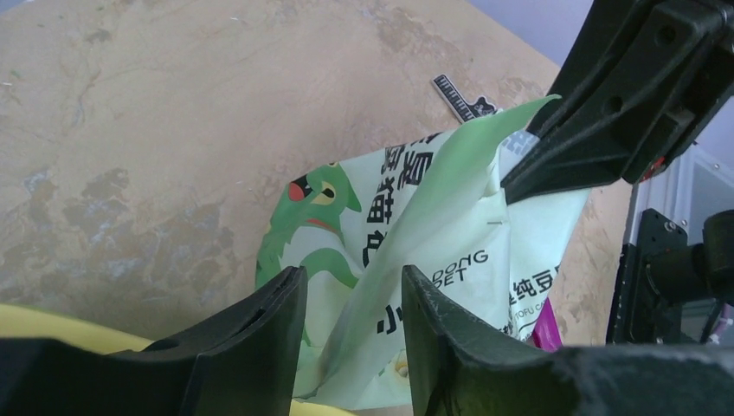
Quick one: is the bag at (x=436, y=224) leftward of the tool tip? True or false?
false
